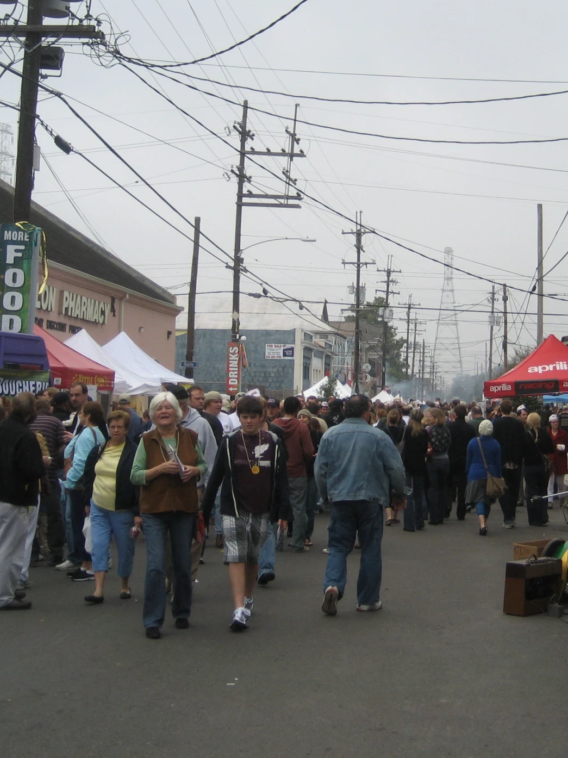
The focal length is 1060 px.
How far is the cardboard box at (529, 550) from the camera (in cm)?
1011.7
